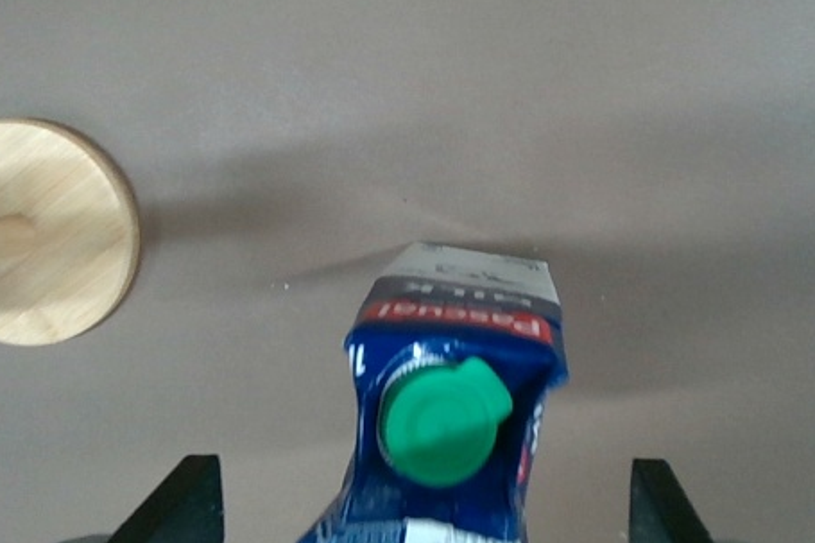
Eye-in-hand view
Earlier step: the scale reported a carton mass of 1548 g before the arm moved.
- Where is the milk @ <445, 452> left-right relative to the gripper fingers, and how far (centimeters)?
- right 0.4 cm
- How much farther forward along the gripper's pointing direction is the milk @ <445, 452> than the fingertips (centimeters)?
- about 1.5 cm
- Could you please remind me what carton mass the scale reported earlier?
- 1548 g
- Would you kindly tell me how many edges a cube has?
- Twelve edges
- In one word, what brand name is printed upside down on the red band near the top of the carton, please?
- Pascual
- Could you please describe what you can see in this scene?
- A blue carton with a green cap stands on a plain greyish-brown surface, between two dark gripper fingers at the bottom of the view. Part of a round, light wooden object is visible at the left edge. Soft shadows fall across the surface.
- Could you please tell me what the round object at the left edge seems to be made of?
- It seems to be made of wood.
